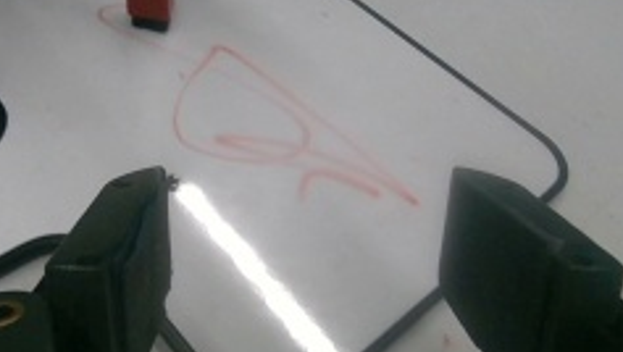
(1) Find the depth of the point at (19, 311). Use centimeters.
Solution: 6.6 cm, roughly.
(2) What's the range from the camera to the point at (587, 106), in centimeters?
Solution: The camera is 25.5 cm from the point at (587, 106).
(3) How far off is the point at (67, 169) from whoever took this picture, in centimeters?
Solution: Close to 17.4 cm.
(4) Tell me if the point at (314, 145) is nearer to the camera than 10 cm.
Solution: No.
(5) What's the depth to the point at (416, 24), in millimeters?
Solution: About 268 mm.
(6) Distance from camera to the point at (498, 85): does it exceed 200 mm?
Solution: Yes.
